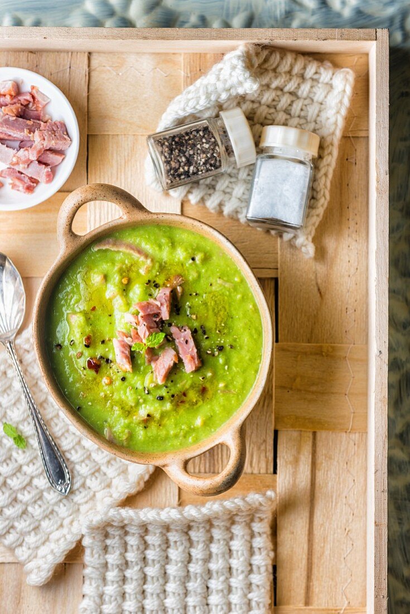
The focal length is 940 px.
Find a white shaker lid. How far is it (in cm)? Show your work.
Pixel: (239, 136)
Endpoints: (231, 109), (248, 163)
Apparent size = √((248 - 231)² + (163 - 109)²) = 57 px
True size ≈ 3.7 cm
Depth = focal length · true size / apparent size = 940 · 3.7 / 57 = 61.0 cm
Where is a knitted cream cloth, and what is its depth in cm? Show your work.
Pixel: (265, 105)
Endpoints: (193, 203), (326, 61)
Apparent size = √((326 - 193)² + (203 - 61)²) = 195 px
True size ≈ 12.8 cm
Depth = focal length · true size / apparent size = 940 · 12.8 / 195 = 61.7 cm
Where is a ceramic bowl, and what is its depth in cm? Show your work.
Pixel: (41, 308)
Endpoints: (85, 186), (222, 490)
Apparent size = √((222 - 85)² + (490 - 186)²) = 333 px
True size ≈ 20.7 cm
Depth = focal length · true size / apparent size = 940 · 20.7 / 333 = 58.4 cm
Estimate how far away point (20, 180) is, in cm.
61.7
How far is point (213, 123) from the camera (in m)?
0.607
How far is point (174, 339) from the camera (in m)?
0.587
